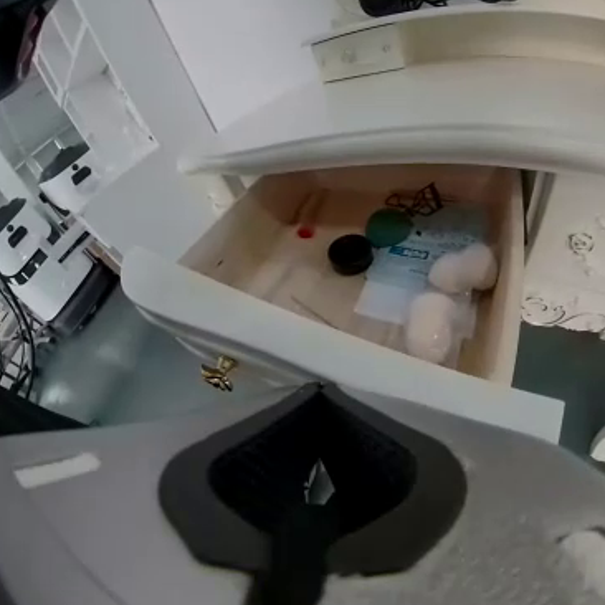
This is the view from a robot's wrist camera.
| the black round lid_width (cm) | 5.0 |
| more remote of the white dressing table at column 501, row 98 and the black round lid | black round lid |
| range to the white packet (cm) | 24.7 |
